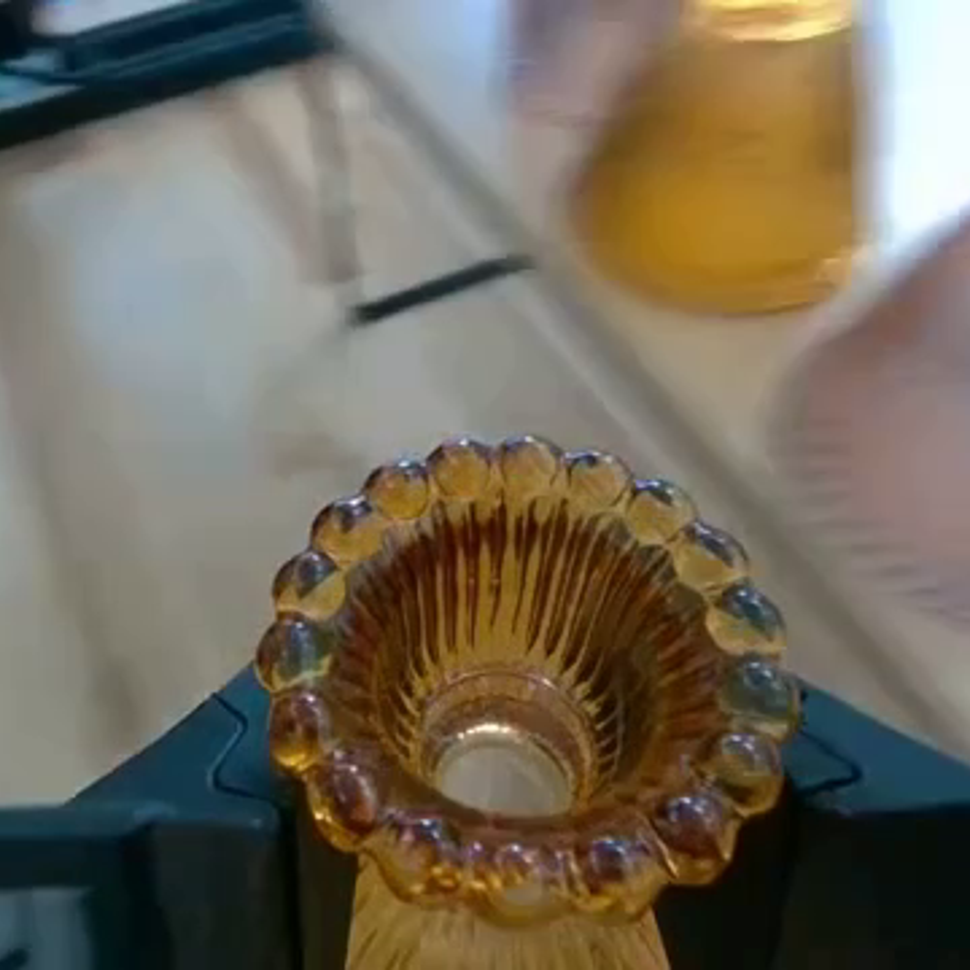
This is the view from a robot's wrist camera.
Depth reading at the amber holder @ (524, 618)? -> 8.3 cm
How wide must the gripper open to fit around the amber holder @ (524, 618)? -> 3.9 cm
